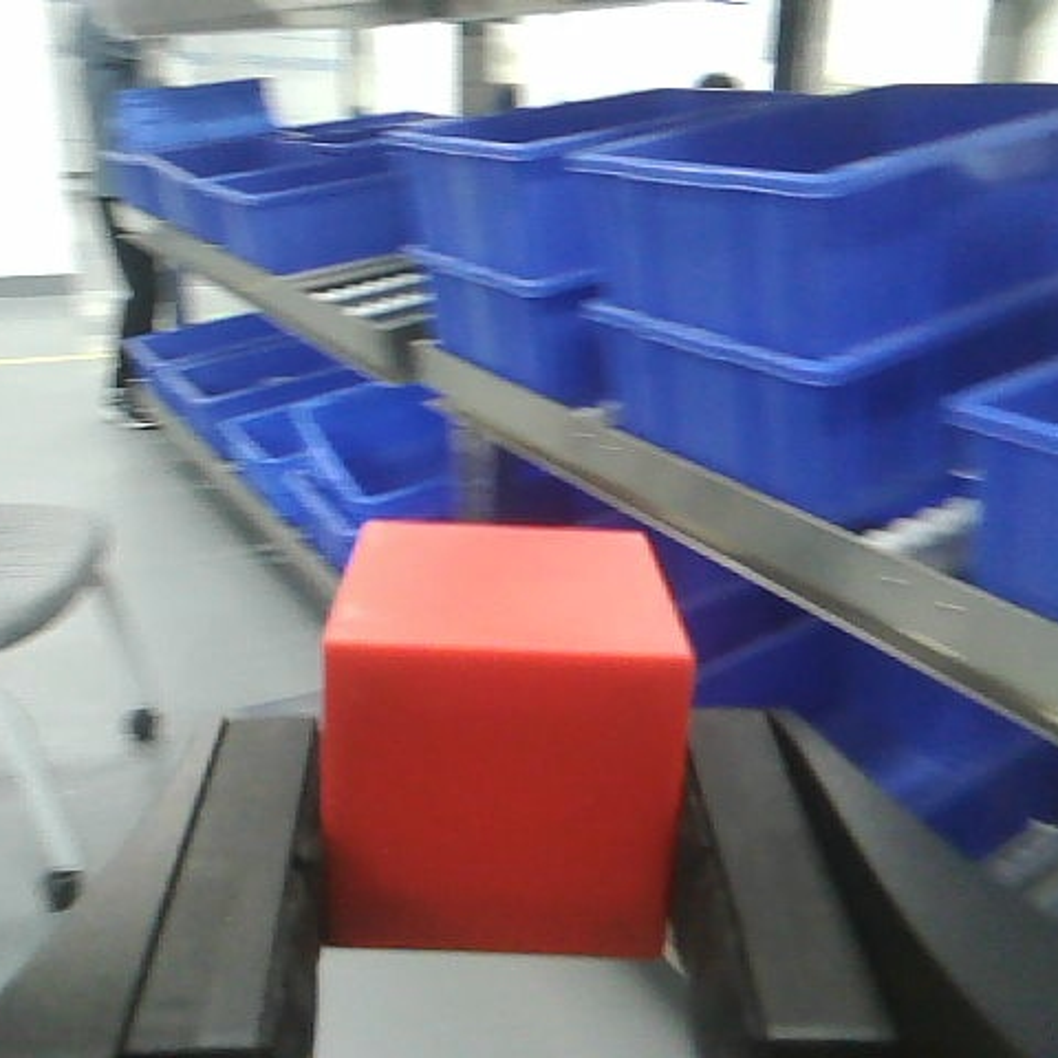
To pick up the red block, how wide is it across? The real width of the red block is roughly 3.3 cm.
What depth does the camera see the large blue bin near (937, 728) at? The photo places the large blue bin near (937, 728) at a depth of 137.3 cm.
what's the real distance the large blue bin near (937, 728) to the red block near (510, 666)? The distance separating the large blue bin near (937, 728) and the red block near (510, 666) is roughly 141.4 cm.
